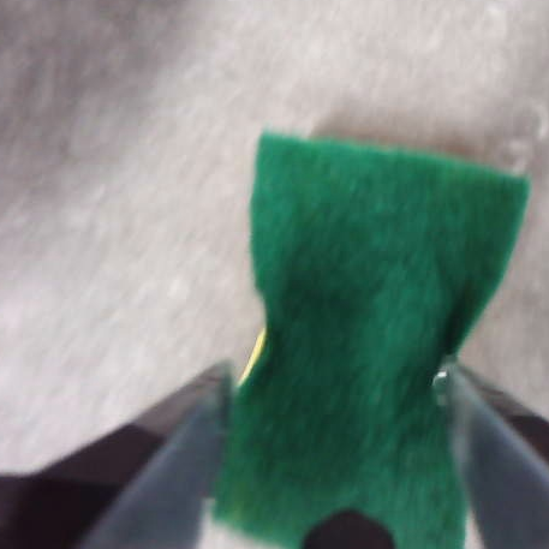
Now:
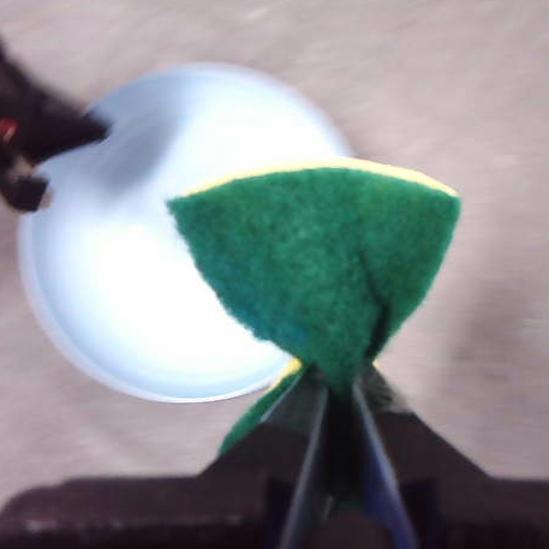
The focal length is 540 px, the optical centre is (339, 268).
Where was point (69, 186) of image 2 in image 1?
out of view
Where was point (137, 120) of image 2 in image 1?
out of view
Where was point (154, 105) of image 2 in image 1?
out of view
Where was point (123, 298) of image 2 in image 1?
out of view
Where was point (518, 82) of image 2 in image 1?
out of view
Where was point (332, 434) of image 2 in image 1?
on the gripper
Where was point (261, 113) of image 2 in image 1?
out of view
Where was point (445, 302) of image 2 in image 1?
[298, 127]
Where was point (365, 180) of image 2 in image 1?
moved
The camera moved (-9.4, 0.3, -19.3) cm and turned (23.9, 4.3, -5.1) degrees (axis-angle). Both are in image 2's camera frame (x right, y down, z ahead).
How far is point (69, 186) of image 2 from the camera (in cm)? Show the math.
In image 1: out of view, so can't triangulate
Depth by eye ≈ 39.8 cm
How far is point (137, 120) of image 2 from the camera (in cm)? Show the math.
In image 1: out of view, so can't triangulate
Depth by eye ≈ 42.4 cm
